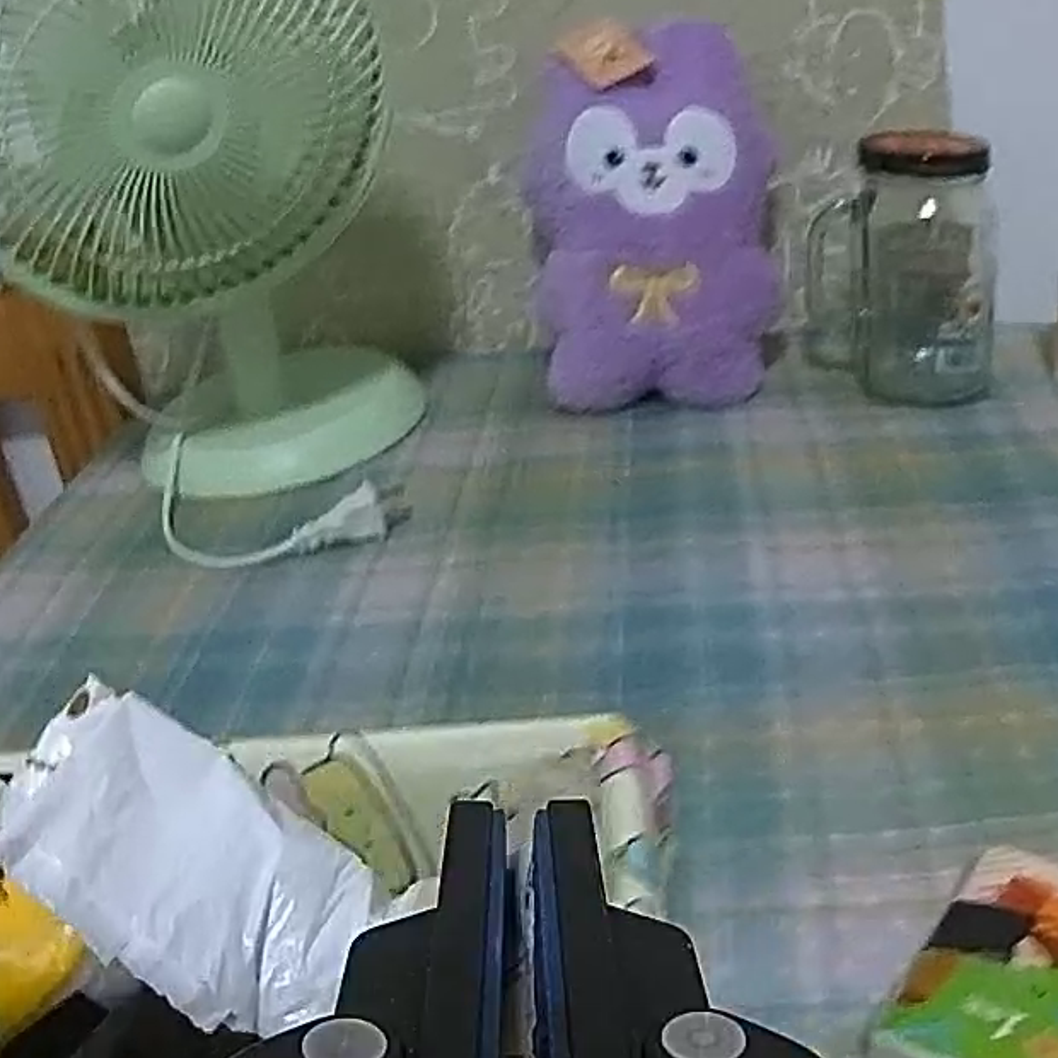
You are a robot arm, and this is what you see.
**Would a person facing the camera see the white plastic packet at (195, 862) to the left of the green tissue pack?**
No.

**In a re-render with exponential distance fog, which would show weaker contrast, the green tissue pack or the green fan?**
The green fan.

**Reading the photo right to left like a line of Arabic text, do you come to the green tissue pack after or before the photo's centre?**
Before.

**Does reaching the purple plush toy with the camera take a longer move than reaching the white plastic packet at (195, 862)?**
Yes.

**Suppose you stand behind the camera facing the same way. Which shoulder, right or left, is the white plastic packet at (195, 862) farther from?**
Right.

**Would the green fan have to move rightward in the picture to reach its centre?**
Yes.

